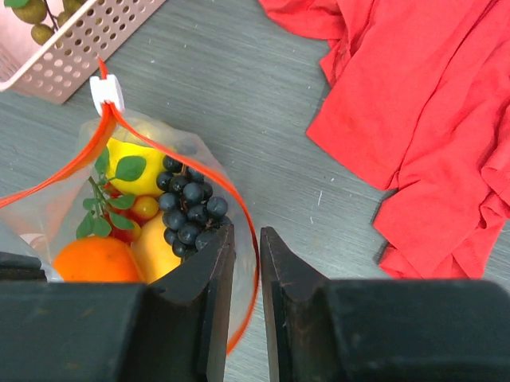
The horizontal direction the yellow fruit at (154,258) must move in the image to reach the pink basket at (49,72) is left.
The correct sideways move for the gripper to avoid the small green leaf sprig at (96,226) is to the right.
In image terms, the vertical direction the pink basket at (49,72) must move to reach the small green leaf sprig at (96,226) is down.
The yellow fruit at (154,258) is the target; the vertical direction the pink basket at (49,72) needs to travel in the image is down.
